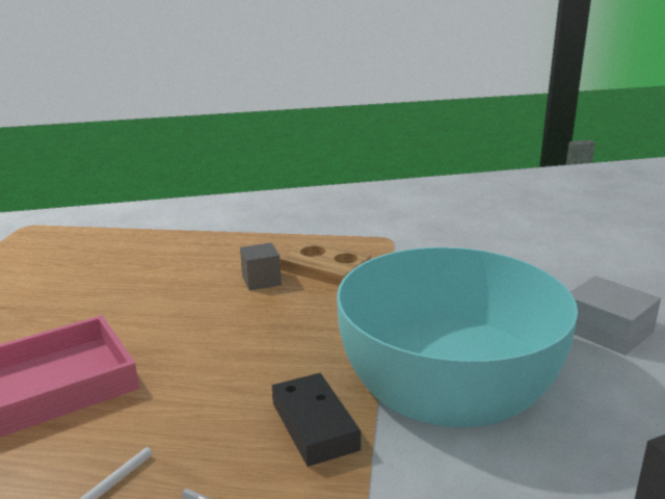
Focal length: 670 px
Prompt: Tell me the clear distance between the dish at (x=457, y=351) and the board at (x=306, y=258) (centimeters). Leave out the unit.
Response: 7

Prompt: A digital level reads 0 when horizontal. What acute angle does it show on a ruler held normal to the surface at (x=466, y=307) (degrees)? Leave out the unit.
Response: 25

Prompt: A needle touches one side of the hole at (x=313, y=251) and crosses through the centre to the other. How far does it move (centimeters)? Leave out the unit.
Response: 2

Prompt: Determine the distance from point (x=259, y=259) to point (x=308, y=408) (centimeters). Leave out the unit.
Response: 18

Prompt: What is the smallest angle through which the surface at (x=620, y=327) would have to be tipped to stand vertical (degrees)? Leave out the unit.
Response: 0

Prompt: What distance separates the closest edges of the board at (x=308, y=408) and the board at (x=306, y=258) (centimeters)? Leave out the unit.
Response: 14

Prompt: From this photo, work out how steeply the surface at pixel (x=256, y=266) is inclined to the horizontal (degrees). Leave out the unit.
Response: 90

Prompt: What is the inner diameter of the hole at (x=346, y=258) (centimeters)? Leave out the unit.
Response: 2

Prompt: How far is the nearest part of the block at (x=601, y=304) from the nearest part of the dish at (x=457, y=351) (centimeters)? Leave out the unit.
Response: 3

